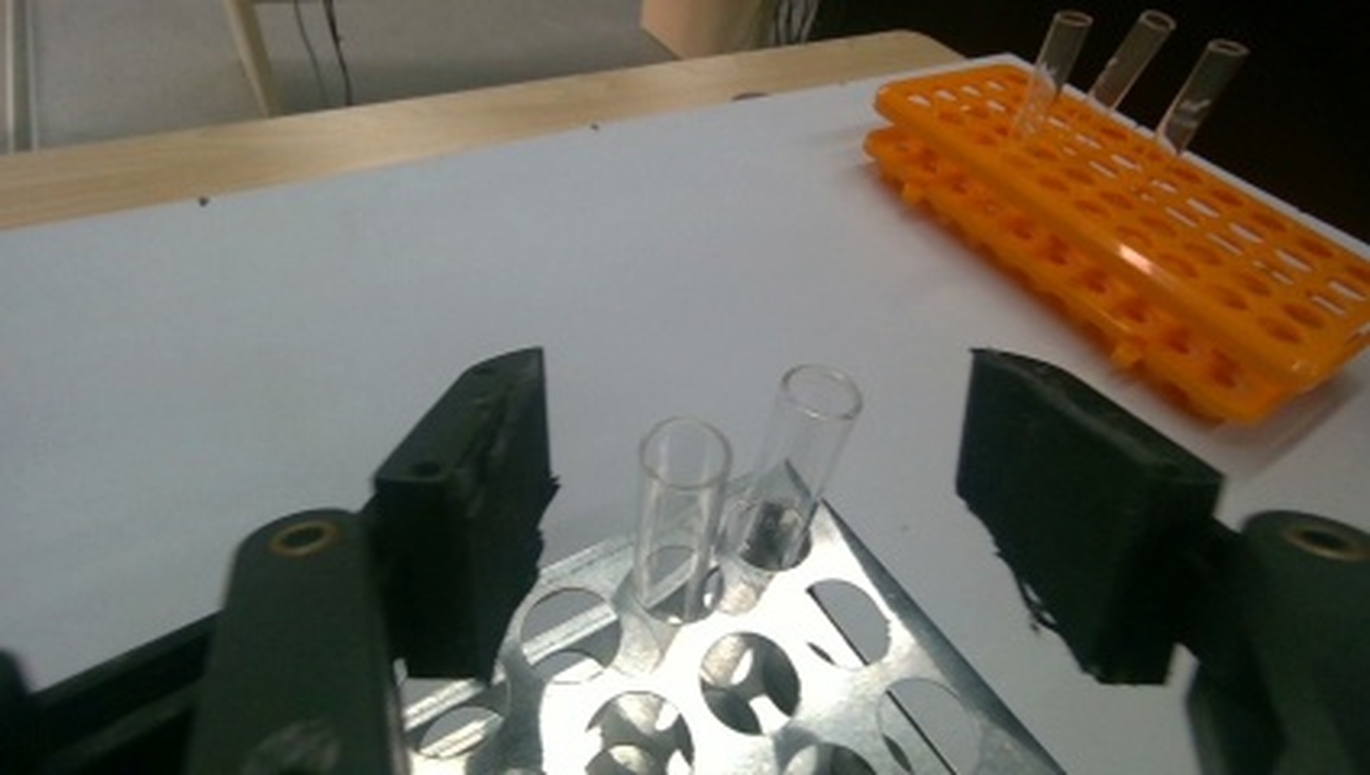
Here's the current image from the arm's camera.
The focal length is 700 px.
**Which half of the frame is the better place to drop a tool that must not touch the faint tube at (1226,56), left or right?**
left

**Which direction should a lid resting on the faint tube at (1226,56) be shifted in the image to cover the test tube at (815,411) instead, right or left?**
left

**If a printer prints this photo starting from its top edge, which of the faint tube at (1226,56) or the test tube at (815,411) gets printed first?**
the faint tube

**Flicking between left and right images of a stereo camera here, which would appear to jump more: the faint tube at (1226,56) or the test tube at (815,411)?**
the test tube

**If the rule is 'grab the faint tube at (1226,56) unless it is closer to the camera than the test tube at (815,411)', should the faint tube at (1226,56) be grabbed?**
yes

